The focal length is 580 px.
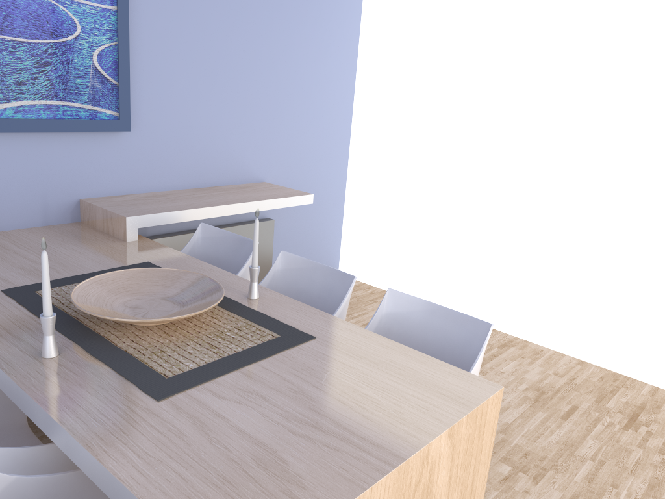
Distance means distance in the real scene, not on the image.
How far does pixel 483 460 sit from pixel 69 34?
8.36ft

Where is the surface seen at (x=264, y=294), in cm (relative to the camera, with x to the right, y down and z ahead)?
(-26, 17, 224)

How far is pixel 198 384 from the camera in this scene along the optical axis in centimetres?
154

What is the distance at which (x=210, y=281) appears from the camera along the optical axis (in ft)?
6.90

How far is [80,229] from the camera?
2.90 meters

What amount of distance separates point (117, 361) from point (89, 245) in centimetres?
119

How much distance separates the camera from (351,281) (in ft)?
7.62

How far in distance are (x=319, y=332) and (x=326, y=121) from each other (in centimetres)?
264

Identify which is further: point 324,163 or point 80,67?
point 324,163

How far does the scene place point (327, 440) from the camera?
1.36 metres

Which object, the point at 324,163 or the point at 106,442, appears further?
the point at 324,163

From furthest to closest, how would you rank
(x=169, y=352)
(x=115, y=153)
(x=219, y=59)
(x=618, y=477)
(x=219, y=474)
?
(x=219, y=59) > (x=115, y=153) > (x=618, y=477) > (x=169, y=352) > (x=219, y=474)

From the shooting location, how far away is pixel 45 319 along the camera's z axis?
1587 mm

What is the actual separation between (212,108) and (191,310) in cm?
191

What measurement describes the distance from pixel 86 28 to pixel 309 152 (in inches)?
71.3

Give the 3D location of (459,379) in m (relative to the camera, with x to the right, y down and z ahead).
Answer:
(0.37, 0.38, 1.70)

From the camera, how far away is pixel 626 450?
2681 millimetres

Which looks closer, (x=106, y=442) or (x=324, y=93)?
(x=106, y=442)

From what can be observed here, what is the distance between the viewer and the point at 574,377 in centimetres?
335

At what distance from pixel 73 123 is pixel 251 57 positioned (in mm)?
1251

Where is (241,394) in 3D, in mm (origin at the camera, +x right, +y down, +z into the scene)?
(-239, 383, 1518)

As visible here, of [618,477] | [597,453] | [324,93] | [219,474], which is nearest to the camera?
[219,474]

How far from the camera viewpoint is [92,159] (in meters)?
3.00
